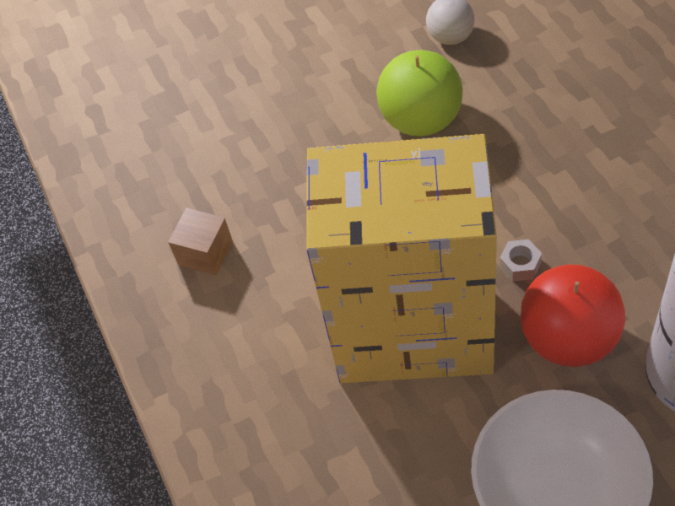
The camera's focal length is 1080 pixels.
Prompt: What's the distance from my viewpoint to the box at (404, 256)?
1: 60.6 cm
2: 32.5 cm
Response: 1

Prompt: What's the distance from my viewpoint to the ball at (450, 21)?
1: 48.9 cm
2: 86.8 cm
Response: 2

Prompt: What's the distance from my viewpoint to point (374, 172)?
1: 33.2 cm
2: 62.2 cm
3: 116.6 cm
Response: 2

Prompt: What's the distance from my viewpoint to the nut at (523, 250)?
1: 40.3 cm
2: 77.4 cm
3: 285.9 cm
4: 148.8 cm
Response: 2

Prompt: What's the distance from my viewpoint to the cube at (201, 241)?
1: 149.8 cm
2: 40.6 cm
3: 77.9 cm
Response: 3

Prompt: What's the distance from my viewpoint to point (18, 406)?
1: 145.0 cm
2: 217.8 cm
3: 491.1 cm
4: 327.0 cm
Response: 1

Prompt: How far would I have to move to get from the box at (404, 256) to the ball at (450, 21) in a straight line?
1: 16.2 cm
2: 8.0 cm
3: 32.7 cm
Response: 3

